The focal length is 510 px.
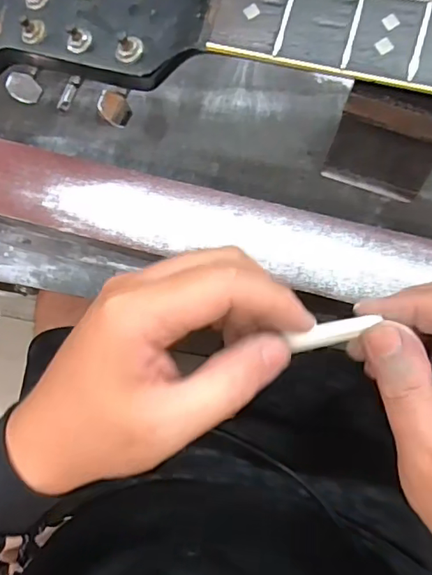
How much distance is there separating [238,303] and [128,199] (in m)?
0.15

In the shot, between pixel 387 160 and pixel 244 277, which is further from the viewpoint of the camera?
pixel 387 160

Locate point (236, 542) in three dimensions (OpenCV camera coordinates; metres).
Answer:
(0.014, 0.177, 0.339)

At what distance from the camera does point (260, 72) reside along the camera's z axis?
15.39 inches

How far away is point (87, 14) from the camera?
1.016 ft

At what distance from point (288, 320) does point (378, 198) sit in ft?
0.57

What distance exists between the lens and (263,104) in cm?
38.3

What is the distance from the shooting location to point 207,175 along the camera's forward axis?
1.223ft

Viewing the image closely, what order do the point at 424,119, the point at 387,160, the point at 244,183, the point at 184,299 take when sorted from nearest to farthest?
the point at 184,299 → the point at 424,119 → the point at 387,160 → the point at 244,183

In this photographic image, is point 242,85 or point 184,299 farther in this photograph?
point 242,85

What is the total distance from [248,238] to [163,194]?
0.208 ft

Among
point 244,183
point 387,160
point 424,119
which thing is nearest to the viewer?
point 424,119

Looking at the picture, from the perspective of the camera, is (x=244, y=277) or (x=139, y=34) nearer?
(x=244, y=277)

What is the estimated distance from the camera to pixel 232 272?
0.22 metres

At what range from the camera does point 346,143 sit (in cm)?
33.7

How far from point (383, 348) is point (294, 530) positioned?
0.21 meters

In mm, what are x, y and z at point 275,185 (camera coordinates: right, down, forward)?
(40, -70, 371)

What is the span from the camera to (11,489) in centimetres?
25.4

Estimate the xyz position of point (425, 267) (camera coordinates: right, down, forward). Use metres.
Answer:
(0.126, -0.010, 0.328)

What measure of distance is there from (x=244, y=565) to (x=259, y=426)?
0.687 feet

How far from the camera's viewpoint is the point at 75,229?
1.111ft

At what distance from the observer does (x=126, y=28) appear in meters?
0.30

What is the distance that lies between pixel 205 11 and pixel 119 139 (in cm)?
12.0
